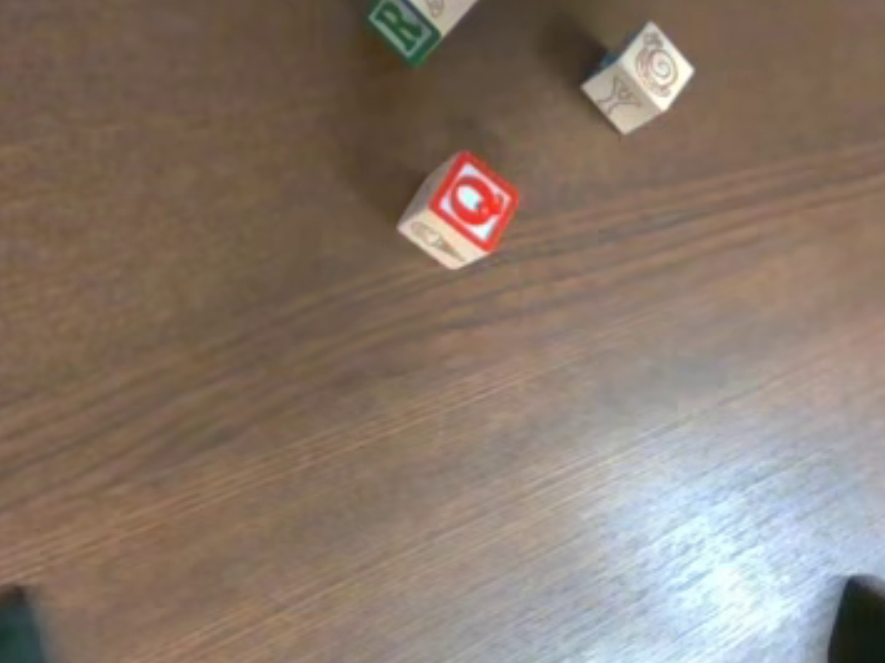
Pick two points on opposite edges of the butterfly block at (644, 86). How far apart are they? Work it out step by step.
Actual size: about 3.3 cm
Opposite edges: (612, 53), (666, 108)
Size in the image = sqrt((666 - 612)^2 + (108 - 53)^2) = 77 px
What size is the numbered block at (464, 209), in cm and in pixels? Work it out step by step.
Actual size: about 3.8 cm
Opposite edges: (432, 253), (491, 173)
Size in the image = sqrt((491 - 432)^2 + (253 - 173)^2) = 99 px
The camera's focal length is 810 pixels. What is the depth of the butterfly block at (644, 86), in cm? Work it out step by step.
Distance = focal length * actual size / size in the image = 810 * 3.3 / 77 = 34.7 cm
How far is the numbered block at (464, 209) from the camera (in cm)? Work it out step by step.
Distance = focal length * actual size / size in the image = 810 * 3.8 / 99 = 31.1 cm
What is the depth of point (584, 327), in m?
0.352
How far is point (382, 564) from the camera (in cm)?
30.0
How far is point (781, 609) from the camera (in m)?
0.377
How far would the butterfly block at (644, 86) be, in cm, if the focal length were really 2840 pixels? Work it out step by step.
Distance = focal length * actual size / size in the image = 2840 * 3.3 / 77 = 121.7 cm
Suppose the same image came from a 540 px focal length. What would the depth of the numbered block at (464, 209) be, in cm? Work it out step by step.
Distance = focal length * actual size / size in the image = 540 * 3.8 / 99 = 20.7 cm
